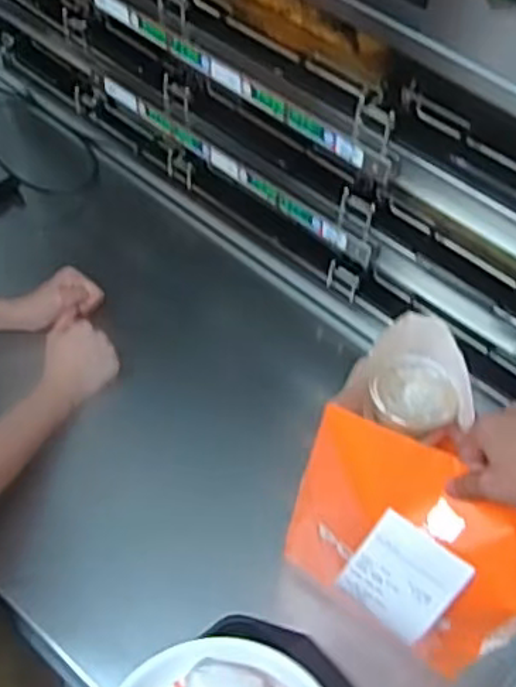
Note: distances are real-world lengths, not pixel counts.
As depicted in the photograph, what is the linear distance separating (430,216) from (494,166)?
0.098 m

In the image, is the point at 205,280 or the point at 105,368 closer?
the point at 105,368

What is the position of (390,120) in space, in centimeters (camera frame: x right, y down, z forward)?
(12.6, -21.0, 77.2)

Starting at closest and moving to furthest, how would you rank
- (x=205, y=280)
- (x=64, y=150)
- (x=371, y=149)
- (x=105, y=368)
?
(x=371, y=149)
(x=105, y=368)
(x=205, y=280)
(x=64, y=150)

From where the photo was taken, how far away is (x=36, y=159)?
131.0 centimetres

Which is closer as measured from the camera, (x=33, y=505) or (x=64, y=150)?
(x=33, y=505)

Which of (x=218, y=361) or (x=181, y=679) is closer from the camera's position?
(x=181, y=679)

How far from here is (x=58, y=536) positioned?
0.825 m

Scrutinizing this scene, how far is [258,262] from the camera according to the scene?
1.060 m

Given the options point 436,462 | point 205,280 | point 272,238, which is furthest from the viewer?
point 205,280

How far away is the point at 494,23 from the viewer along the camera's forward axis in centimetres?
58.0

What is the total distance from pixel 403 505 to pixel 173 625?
316 mm

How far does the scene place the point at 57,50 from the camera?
1088mm

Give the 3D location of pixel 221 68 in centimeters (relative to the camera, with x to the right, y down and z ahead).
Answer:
(-3.9, -29.0, 86.3)

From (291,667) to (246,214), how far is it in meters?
0.545

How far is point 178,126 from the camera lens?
0.979 m

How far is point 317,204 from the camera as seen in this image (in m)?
0.900

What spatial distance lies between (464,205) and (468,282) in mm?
94

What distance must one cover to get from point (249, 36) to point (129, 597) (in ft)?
1.915

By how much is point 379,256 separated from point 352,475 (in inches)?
13.14

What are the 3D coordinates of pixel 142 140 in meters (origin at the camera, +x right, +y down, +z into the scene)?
(-0.152, -0.265, 1.065)

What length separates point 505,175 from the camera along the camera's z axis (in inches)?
29.38

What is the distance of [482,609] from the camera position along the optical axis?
63.8 cm
